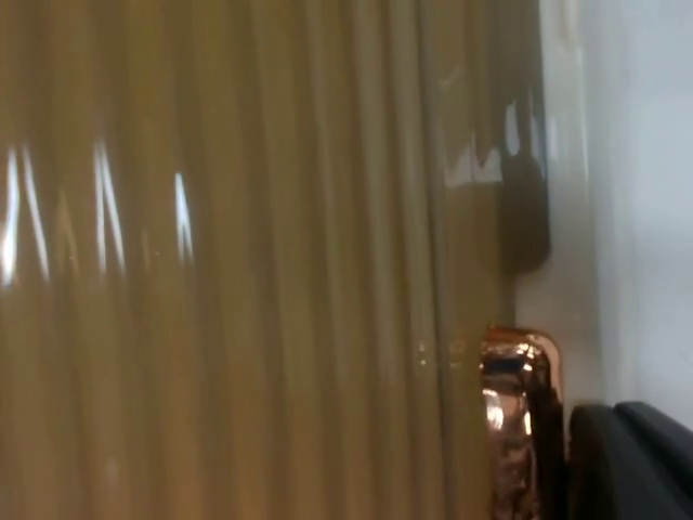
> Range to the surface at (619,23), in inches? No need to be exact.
9 inches
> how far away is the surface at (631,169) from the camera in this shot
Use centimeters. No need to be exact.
24 centimeters
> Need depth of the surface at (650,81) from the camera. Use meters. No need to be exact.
0.23 meters
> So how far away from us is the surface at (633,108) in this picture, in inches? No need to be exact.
9 inches
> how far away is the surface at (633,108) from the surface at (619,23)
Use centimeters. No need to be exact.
3 centimeters
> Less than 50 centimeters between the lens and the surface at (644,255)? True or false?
True
